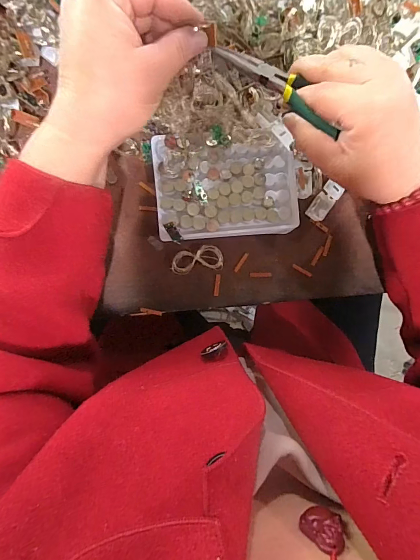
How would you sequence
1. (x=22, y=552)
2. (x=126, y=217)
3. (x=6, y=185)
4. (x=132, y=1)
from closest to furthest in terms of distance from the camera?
(x=22, y=552), (x=132, y=1), (x=6, y=185), (x=126, y=217)

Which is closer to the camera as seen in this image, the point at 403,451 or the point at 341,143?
the point at 403,451

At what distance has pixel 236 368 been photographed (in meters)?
0.28

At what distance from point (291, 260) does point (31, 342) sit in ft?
0.80

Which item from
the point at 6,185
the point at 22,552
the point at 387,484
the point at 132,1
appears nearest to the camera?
the point at 22,552

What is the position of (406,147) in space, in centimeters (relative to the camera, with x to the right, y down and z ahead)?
(13.9, -9.4, 23.7)

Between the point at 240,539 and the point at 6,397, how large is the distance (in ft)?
0.57

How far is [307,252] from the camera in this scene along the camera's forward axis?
0.34m

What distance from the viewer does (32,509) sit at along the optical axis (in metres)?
0.17

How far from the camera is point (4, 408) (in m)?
0.22

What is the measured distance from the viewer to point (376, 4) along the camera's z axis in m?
0.31

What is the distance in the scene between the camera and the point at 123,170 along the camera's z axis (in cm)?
33.8

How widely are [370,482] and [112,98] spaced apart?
264 millimetres

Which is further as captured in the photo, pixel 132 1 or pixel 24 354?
pixel 24 354

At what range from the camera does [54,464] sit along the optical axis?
187mm

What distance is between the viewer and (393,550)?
15.9 cm

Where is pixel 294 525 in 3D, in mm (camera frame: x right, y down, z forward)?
(51, 147, 198)

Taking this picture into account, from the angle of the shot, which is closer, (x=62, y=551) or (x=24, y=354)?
(x=62, y=551)

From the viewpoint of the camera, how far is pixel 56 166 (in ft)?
0.70

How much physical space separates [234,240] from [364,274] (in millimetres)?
141

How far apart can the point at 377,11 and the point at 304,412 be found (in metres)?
0.36

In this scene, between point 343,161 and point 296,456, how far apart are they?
0.20 metres

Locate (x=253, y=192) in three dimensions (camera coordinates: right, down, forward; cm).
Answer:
(4.0, -8.0, 31.2)
